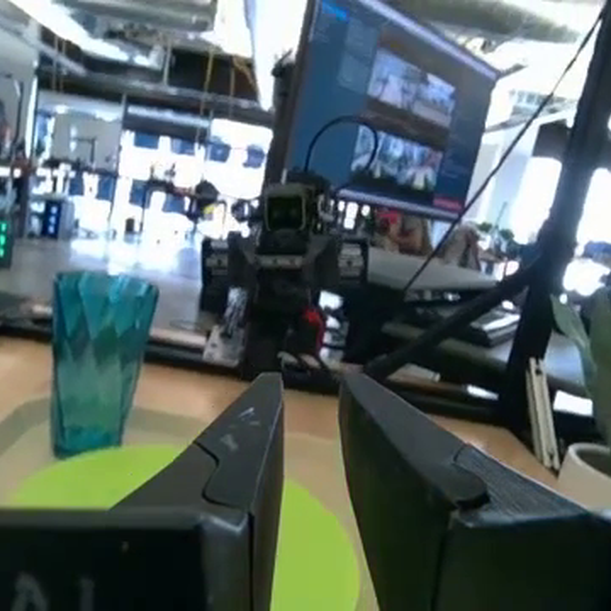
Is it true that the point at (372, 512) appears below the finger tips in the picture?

Yes

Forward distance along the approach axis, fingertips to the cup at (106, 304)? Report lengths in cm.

34 centimeters

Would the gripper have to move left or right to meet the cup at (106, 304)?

Left

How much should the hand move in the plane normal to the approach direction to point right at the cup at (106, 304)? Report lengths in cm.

14 centimeters to the left; 10 centimeters down

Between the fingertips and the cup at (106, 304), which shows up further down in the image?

The fingertips

